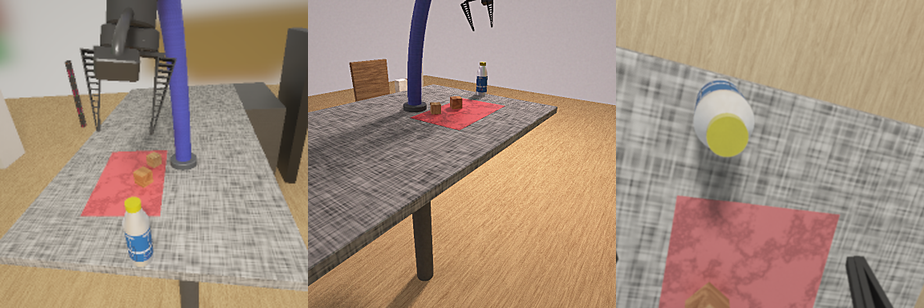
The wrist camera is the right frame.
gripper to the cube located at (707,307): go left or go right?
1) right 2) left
2
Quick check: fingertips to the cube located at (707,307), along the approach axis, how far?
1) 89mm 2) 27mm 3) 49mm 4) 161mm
4
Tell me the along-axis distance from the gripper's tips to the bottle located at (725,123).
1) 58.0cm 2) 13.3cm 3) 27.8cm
2
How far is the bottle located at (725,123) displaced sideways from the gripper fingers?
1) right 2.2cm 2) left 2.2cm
2
